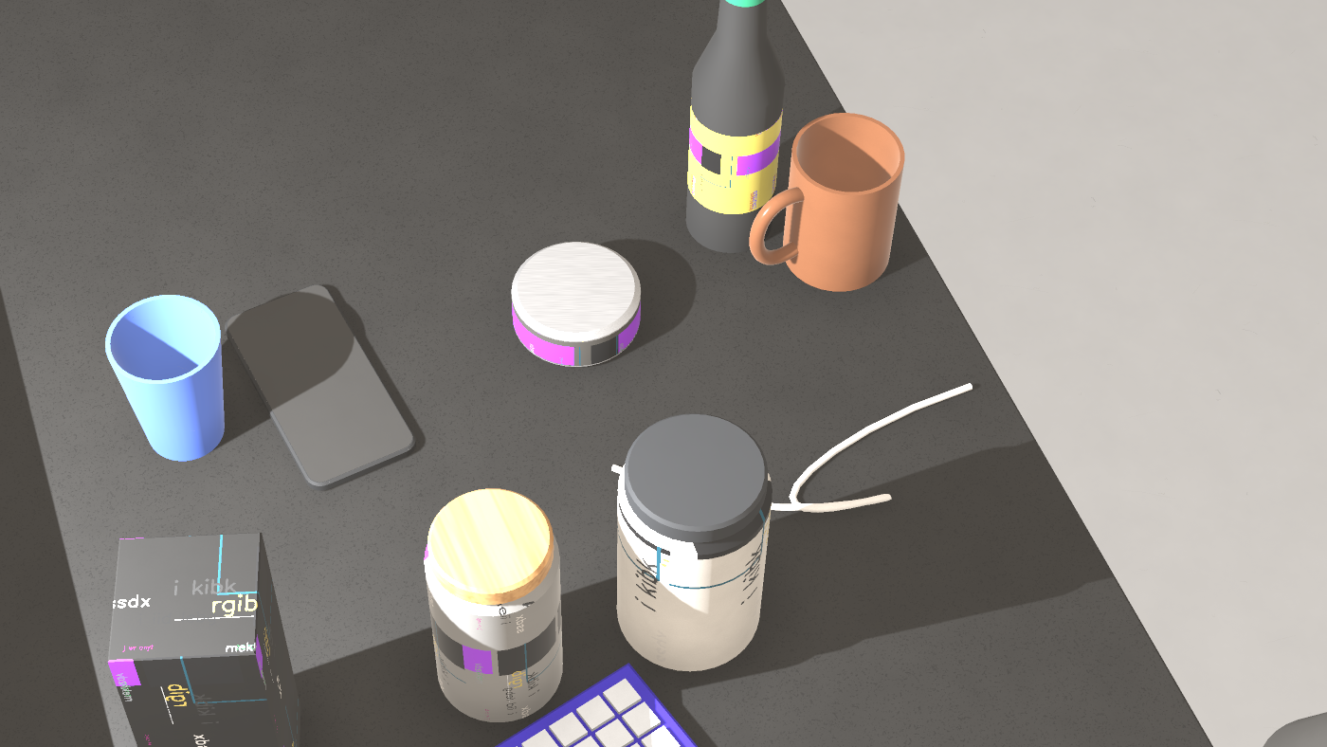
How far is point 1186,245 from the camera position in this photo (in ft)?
8.327

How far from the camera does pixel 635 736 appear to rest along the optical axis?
4.185 ft

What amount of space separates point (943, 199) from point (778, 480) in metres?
1.227

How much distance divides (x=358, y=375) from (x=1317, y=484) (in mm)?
1271

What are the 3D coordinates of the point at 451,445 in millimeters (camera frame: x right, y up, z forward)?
(-135, -46, 1415)

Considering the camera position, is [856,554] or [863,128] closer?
[856,554]

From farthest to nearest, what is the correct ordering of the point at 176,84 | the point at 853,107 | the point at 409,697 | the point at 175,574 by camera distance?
the point at 853,107
the point at 176,84
the point at 409,697
the point at 175,574

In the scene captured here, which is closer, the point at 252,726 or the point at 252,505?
the point at 252,726

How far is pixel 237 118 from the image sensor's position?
158.5cm

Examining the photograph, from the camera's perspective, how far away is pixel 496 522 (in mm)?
1207

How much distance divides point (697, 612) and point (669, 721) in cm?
7.1

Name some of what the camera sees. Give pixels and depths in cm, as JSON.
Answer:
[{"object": "cup", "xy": [167, 353], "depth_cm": 139.4}]

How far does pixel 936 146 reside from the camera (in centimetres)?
262.5

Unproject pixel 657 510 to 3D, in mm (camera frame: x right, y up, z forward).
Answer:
(-3, -74, 1204)

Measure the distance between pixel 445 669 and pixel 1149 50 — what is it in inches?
68.07

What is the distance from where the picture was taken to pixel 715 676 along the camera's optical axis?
4.319 ft

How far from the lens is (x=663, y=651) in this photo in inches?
51.12

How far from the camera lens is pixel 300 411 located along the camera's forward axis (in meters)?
1.418
